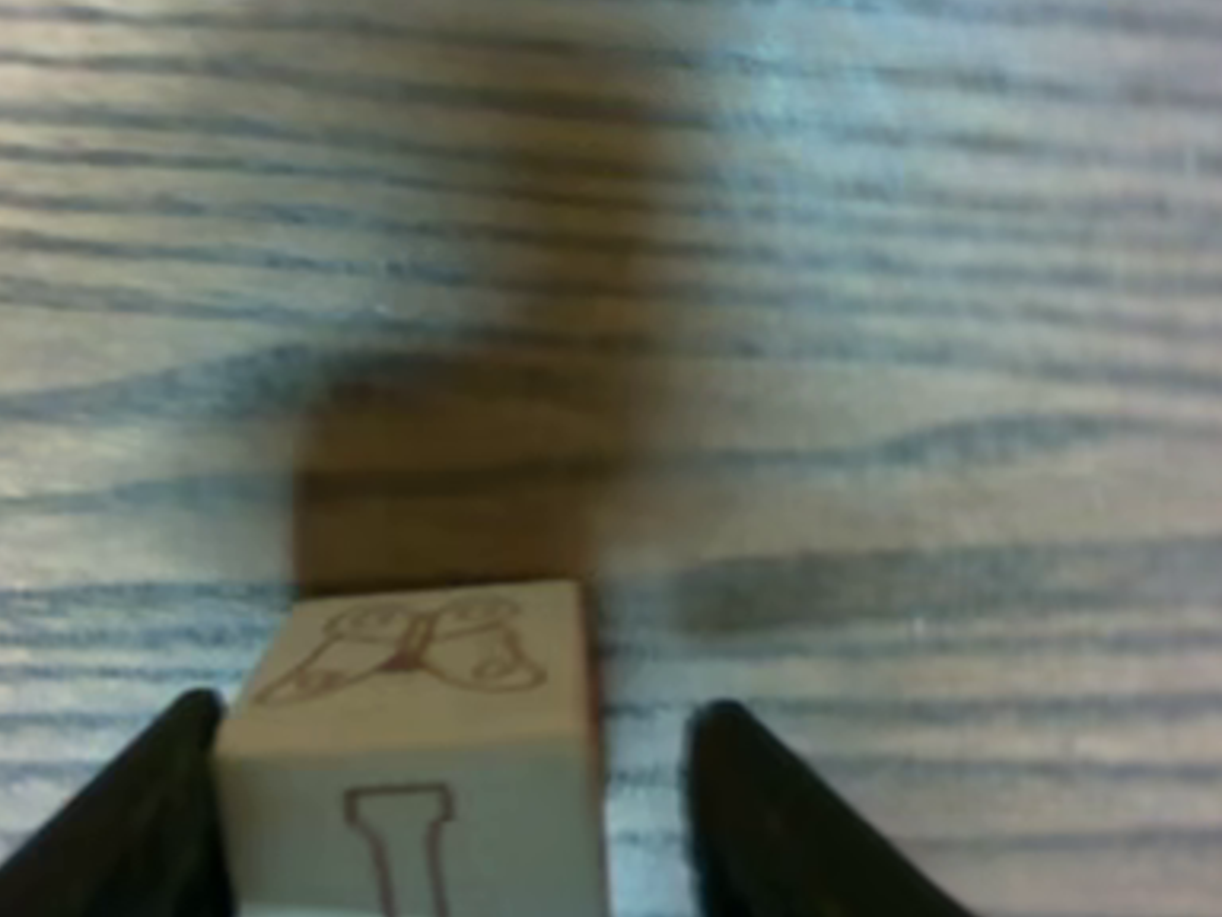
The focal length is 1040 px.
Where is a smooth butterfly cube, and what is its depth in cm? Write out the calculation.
Pixel: (408, 772)
Edge pixels: (218, 783), (597, 763)
Apparent span = √((597 − 218)² + (783 − 763)²) = 380 px
Physical span ≈ 2.9 cm
Distance = focal length × physical span ÷ apparent span = 1040 × 2.9 ÷ 380 = 7.9 cm
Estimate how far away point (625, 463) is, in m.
0.105
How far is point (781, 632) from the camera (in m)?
0.108
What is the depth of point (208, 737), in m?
0.081
